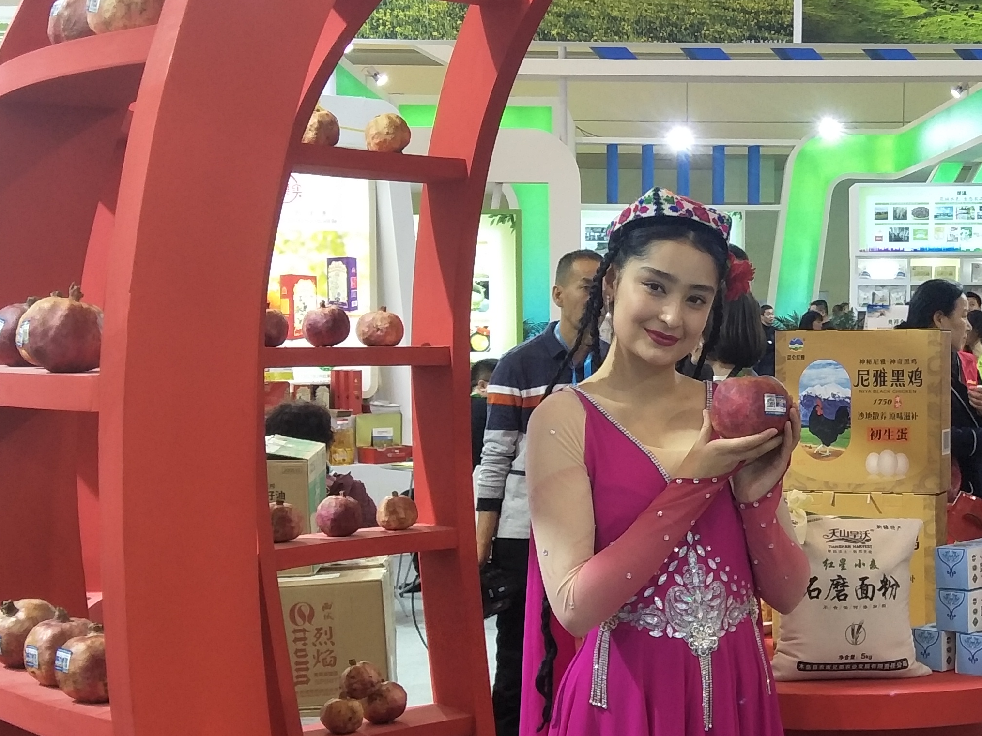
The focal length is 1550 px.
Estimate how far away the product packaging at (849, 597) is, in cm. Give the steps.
Opposite edges: (849, 518), (849, 675)
Real span ≈ 26.1 cm
Span in pixels = 675 − 518 = 157 px
Distance = focal length × real span ÷ span in pixels = 1550 × 26.1 ÷ 157 = 257.7 cm
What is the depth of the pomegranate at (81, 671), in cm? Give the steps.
Opposite edges: (90, 630), (90, 704)
Real span ≈ 9.4 cm
Span in pixels = 704 − 630 = 74 px
Distance = focal length × real span ÷ span in pixels = 1550 × 9.4 ÷ 74 = 196.9 cm
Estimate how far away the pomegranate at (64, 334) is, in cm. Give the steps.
Opposite edges: (70, 285), (70, 372)
Real span ≈ 11.3 cm
Span in pixels = 372 − 285 = 87 px
Distance = focal length × real span ÷ span in pixels = 1550 × 11.3 ÷ 87 = 201.3 cm
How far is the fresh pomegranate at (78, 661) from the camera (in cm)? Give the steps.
Opposite edges: (90, 629), (90, 704)
Real span ≈ 9.6 cm
Span in pixels = 704 − 629 = 75 px
Distance = focal length × real span ÷ span in pixels = 1550 × 9.6 ÷ 75 = 198.4 cm
